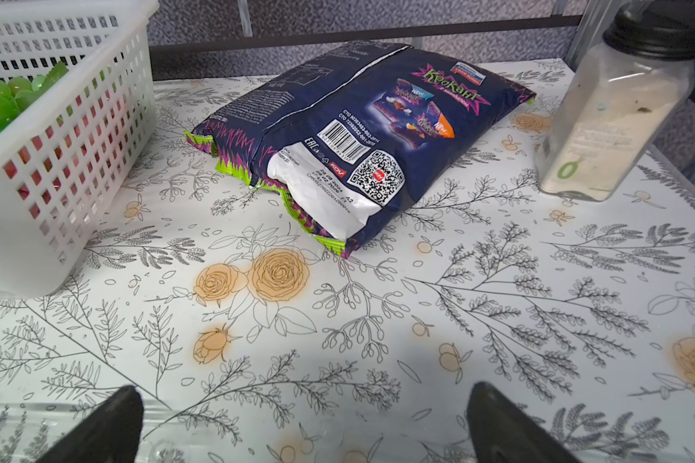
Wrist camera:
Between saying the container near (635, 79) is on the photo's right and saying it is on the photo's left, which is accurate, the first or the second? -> the first
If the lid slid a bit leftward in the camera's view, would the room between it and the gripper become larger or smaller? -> smaller
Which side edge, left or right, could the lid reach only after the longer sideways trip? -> left
